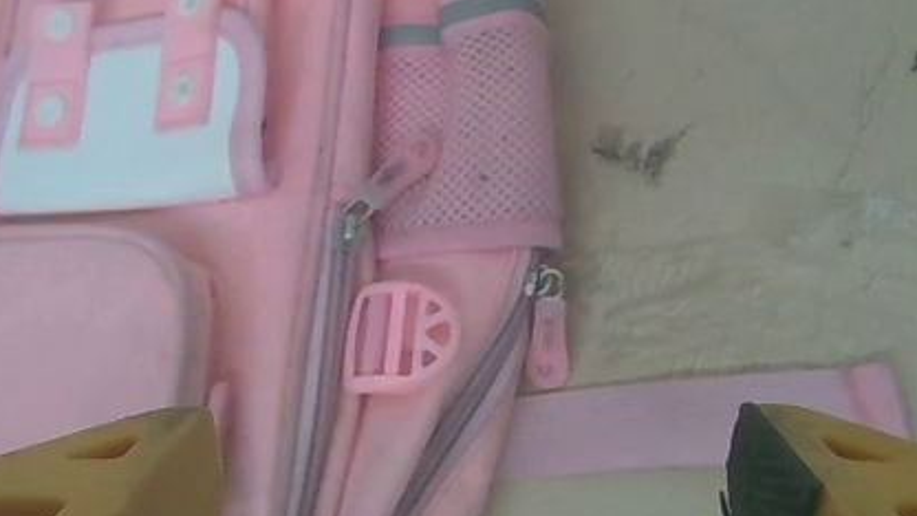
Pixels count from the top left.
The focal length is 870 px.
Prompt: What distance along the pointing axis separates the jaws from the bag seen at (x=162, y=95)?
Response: Approximately 20.9 cm.

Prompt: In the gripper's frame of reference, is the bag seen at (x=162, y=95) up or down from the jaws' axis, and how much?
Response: It's 5.3 cm down.

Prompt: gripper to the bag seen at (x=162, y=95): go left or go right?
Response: I'd say left.

